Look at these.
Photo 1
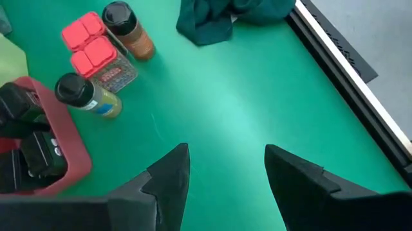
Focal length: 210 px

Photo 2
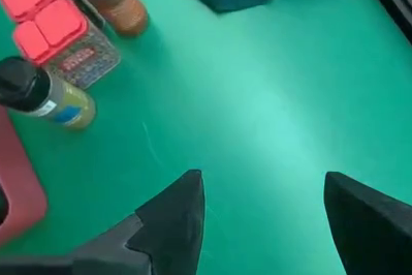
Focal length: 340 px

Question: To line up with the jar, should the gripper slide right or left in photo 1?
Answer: left

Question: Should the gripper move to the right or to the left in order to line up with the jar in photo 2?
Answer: left

